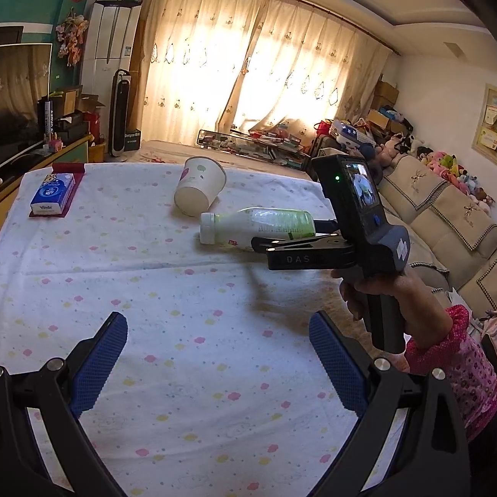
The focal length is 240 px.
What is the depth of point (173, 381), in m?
0.175
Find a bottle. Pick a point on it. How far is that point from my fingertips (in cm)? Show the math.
Where the fingertips would meet: pixel (216, 313), depth ≈ 13.1 cm
Bottle: pixel (255, 228), depth ≈ 28.0 cm
Ahead = object depth - fingertip depth = 28.0 - 13.1 = 14.9 cm
Right of the fingertips ≈ 4.7 cm
Down from the fingertips ≈ -6.3 cm
Total distance = sqrt(ahead^2 + right^2 + down^2) = sqrt(14.9^2 + 4.7^2 + (-6.3)^2) = 16.8 cm
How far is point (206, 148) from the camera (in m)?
2.394
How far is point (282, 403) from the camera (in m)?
0.174
